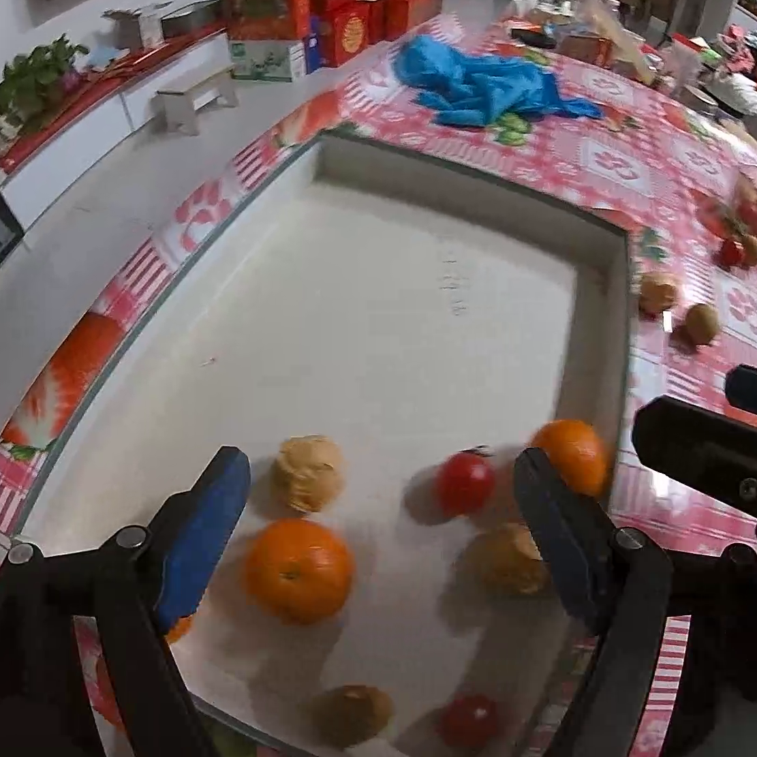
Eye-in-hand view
> Relative to the walnut, which way is the white tray at (621,317) in the photo: right or left?
right
> In this photo, which way must the white tray at (621,317) travel vertically to reach the red tomato at (463,482): up or down?
down
> Given the white tray at (621,317), is the red tomato at (463,482) left or right of it in the image?
left
